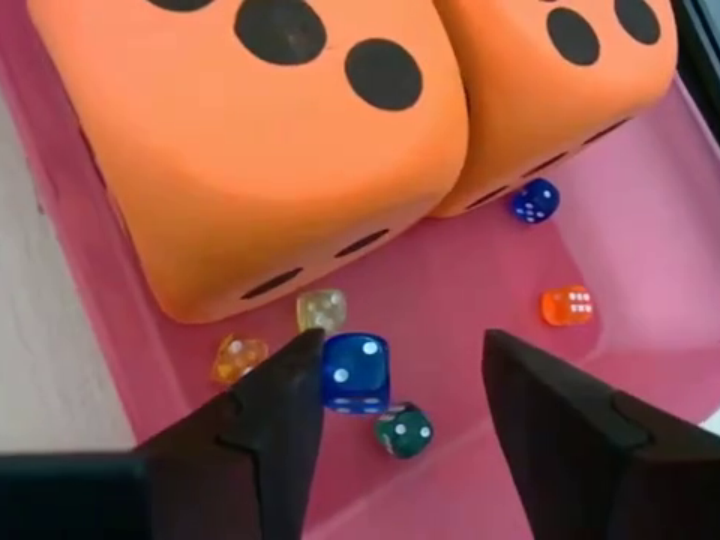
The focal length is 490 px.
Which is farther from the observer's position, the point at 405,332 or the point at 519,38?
the point at 405,332

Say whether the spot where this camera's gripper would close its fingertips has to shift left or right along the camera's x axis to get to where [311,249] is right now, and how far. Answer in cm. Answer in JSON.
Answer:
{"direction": "left", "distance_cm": 2.2}

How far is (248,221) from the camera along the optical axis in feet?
0.29

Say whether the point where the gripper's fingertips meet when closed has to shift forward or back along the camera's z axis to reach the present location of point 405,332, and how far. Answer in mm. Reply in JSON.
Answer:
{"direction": "forward", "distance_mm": 64}

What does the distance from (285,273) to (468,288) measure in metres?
0.09

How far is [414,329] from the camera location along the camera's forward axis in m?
0.17

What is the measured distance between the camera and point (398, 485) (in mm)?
157

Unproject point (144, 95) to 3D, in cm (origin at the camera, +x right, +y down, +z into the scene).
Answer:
(-3.7, -3.0, 8.4)

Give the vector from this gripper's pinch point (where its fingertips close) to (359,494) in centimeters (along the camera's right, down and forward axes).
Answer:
(-1.2, 5.2, 4.3)

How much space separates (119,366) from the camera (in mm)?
138

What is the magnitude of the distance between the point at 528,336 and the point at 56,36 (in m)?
0.17

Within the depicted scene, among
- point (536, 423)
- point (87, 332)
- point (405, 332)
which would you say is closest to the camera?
point (536, 423)

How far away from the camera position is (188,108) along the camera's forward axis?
8.5 centimetres

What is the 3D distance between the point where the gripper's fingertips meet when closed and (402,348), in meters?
0.06

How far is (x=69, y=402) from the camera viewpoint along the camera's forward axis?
0.13 m

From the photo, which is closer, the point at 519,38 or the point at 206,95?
the point at 206,95

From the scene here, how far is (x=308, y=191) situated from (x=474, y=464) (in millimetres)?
123

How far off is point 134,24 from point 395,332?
0.12 m

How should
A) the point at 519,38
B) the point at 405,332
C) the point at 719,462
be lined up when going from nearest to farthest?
the point at 719,462
the point at 519,38
the point at 405,332

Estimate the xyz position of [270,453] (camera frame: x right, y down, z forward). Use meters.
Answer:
(-0.012, 0.025, 0.065)

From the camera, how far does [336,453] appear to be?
6.05 inches

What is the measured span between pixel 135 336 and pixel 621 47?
0.16 meters

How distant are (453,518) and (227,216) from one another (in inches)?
5.04

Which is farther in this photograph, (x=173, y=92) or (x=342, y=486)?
(x=342, y=486)

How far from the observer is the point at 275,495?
0.222 feet

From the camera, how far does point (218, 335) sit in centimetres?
15.1

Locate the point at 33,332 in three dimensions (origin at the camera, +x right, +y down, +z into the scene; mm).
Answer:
(-91, 17, 136)
